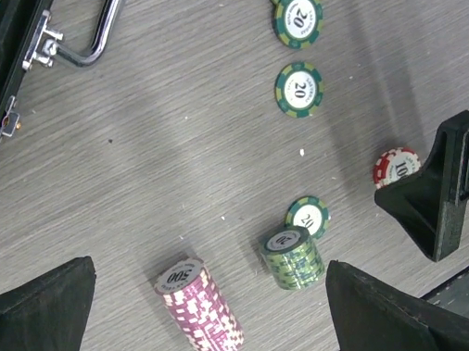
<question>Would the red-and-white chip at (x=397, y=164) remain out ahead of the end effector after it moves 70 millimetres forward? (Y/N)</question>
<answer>Y</answer>
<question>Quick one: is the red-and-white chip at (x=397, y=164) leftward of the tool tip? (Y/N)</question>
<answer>N</answer>
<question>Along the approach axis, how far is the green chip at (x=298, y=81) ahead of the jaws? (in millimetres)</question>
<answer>185 millimetres from the fingertips.</answer>
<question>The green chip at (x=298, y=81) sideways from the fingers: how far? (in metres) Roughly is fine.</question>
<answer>It's 0.07 metres right.</answer>
